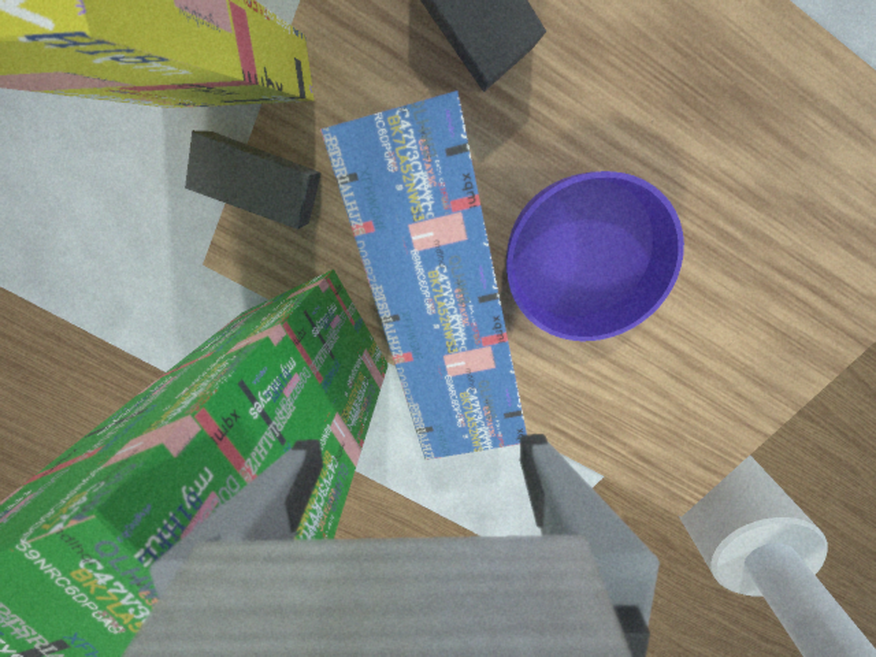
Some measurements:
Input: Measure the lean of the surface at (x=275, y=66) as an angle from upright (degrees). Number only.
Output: 0
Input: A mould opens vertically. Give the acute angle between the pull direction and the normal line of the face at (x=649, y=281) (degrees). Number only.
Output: 82
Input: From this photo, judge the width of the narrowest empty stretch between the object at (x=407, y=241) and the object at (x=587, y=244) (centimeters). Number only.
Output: 1
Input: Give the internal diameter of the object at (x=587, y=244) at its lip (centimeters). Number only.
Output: 10
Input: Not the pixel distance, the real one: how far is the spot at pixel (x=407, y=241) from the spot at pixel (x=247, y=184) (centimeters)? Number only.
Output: 14
